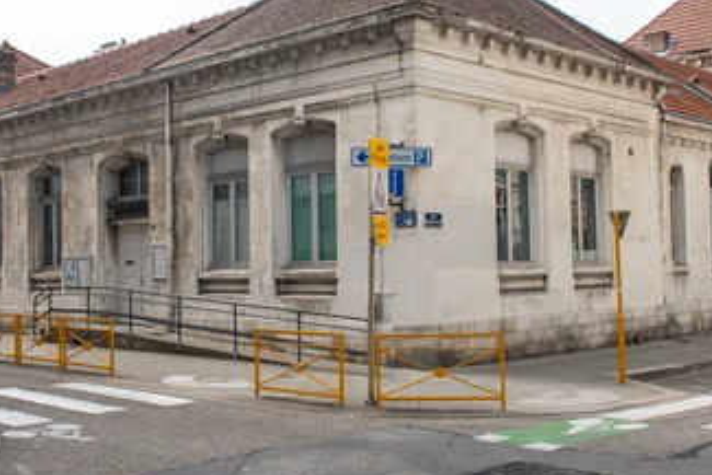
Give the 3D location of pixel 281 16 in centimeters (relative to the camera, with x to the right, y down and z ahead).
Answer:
(-155, -459, 2048)

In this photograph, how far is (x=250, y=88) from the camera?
64.6 ft

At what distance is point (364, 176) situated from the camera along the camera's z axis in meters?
17.9

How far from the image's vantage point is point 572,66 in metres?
20.4

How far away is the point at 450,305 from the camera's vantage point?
1735 centimetres

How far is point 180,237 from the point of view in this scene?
2134 cm

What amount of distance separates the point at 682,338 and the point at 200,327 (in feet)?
37.4

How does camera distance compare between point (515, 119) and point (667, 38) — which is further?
point (667, 38)

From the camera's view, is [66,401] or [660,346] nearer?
[66,401]

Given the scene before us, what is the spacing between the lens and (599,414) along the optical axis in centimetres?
1272

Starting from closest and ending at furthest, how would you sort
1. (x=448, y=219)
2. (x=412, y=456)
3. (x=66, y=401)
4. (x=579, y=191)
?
(x=412, y=456), (x=66, y=401), (x=448, y=219), (x=579, y=191)

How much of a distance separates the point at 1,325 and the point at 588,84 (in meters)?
15.6

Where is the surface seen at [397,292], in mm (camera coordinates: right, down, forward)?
(706, 934, 17082)

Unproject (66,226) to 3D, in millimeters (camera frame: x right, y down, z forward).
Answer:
(-7202, -275, 24431)

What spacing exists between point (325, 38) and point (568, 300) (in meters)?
7.19

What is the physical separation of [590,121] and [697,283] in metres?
6.41

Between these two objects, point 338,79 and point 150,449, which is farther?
point 338,79

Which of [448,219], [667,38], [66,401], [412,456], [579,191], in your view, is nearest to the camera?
[412,456]

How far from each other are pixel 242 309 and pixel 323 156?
3517mm

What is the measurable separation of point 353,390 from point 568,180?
810 cm

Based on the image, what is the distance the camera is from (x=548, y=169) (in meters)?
19.9

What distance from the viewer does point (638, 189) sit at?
22.5 m

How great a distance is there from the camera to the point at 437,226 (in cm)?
1678
